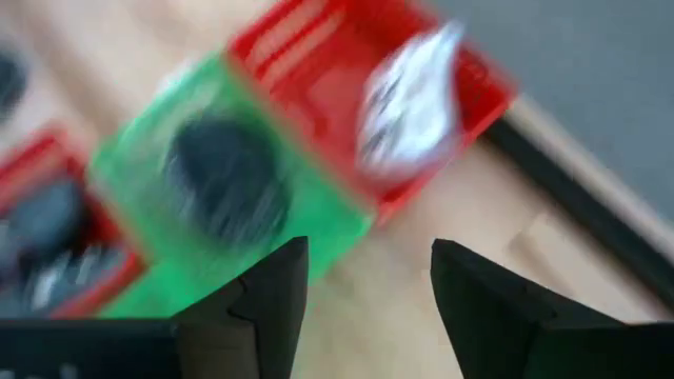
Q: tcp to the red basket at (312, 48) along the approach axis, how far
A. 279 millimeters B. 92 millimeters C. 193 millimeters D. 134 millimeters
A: C.
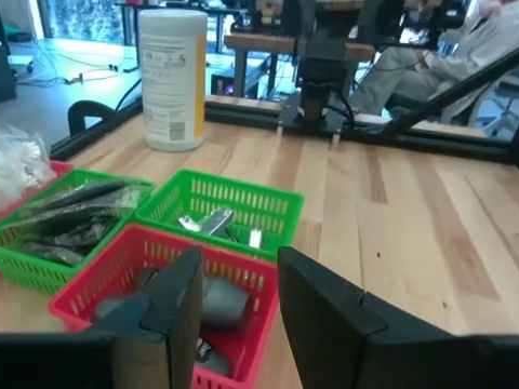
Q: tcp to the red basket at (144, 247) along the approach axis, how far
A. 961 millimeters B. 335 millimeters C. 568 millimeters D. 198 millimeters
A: D.
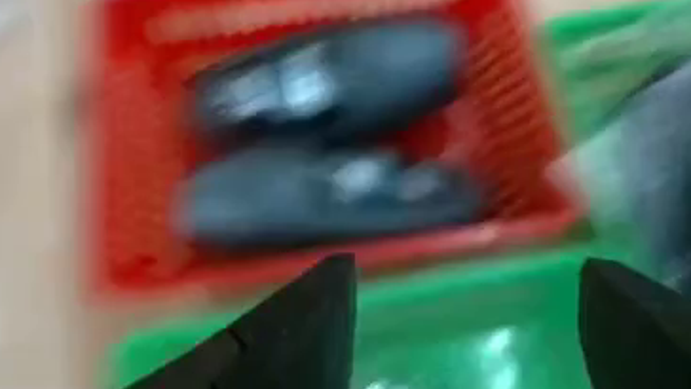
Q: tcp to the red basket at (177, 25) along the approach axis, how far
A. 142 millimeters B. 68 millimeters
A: A.
